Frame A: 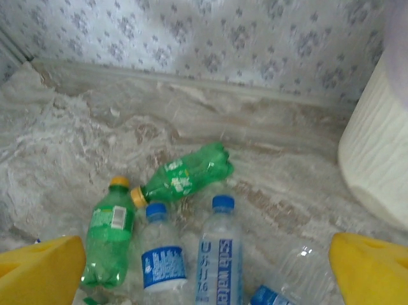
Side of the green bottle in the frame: left.
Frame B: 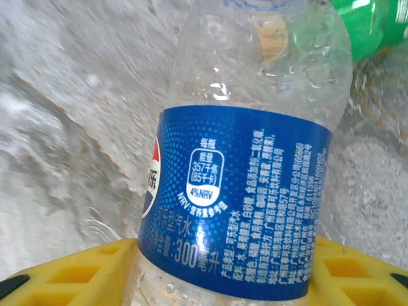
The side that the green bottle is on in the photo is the right.
